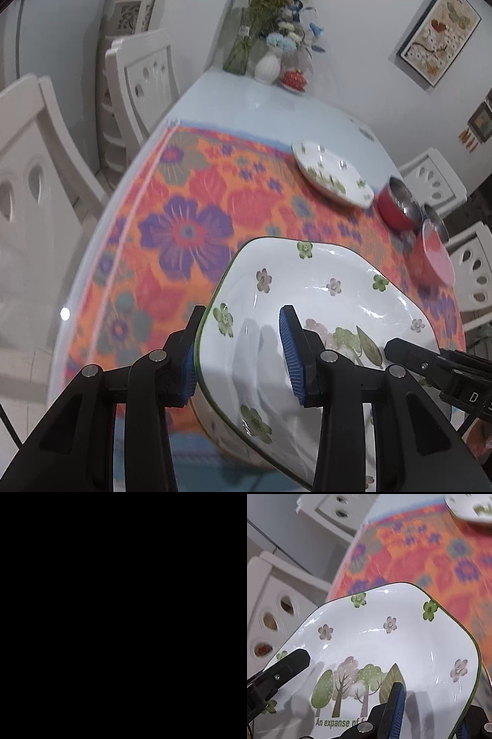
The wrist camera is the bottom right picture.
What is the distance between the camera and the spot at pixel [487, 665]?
That's 18.7 centimetres.

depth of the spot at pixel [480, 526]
That's 28.1 centimetres.

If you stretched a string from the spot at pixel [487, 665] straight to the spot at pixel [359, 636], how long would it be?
14.2 centimetres or so.

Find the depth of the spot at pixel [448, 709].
Depth: 9.3 centimetres.

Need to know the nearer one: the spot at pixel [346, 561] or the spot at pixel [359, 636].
The closer one is the spot at pixel [359, 636].

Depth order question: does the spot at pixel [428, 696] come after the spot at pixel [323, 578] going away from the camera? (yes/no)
No

